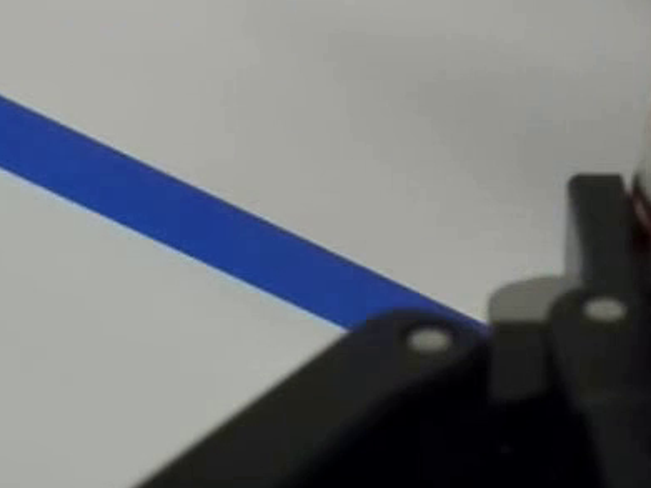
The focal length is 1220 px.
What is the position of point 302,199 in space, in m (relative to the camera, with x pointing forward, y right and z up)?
(0.308, -0.005, 0.012)

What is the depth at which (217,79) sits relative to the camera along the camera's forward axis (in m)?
0.290

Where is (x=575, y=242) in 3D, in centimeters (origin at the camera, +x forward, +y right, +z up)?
(15.5, 3.2, 0.0)

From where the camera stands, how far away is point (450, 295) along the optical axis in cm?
31.6

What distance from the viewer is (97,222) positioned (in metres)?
0.333

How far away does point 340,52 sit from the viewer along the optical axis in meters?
0.276

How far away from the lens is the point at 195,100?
29.6cm

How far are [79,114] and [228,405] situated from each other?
0.105 meters

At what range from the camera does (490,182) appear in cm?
28.8

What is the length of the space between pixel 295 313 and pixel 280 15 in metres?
0.094

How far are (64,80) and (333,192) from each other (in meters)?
0.071

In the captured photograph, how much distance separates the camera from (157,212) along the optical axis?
1.063 ft

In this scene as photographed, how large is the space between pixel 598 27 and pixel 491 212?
59 mm

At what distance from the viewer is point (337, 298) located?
1.076ft

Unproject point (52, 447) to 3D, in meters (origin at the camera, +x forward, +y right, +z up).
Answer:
(0.404, -0.085, -0.063)

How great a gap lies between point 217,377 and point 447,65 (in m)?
0.132

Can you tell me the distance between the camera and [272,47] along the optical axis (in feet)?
0.919
